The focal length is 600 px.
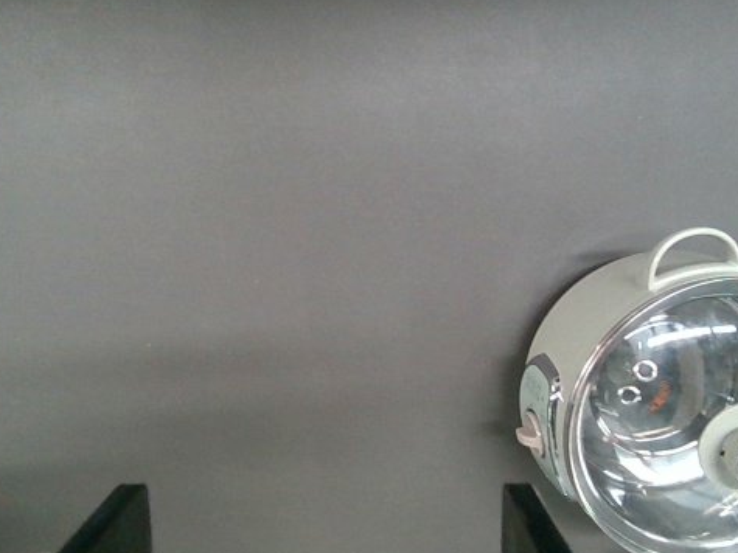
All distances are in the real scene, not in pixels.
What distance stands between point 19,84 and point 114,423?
1.087 ft

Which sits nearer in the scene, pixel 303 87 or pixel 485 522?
pixel 303 87

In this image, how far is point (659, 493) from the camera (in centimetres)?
49.1

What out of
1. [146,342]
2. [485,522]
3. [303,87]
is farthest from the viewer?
[485,522]

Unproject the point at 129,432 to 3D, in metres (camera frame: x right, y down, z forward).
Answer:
(-0.241, 0.158, 0.594)

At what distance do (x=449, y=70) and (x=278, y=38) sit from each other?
0.154 metres

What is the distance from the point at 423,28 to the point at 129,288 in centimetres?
36.1

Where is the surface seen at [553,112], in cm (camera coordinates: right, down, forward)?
(16.6, -14.8, 54.9)

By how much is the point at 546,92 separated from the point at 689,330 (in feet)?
0.783

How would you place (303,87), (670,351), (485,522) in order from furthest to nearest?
(485,522)
(303,87)
(670,351)

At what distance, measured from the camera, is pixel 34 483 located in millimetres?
602

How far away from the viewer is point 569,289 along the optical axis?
577 mm

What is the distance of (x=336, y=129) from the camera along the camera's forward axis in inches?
21.55

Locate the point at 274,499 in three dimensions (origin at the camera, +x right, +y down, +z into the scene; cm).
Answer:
(-9.8, 23.0, 61.0)

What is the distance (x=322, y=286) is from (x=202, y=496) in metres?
0.254

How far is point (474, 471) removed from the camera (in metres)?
0.609

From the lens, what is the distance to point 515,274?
1.884 feet

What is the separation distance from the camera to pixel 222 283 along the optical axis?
0.569 meters

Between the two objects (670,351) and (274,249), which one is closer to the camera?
(670,351)

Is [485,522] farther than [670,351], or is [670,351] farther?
[485,522]

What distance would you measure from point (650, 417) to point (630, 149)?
23.9 cm

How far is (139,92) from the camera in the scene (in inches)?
21.19

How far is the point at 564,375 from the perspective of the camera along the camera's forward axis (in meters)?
0.477
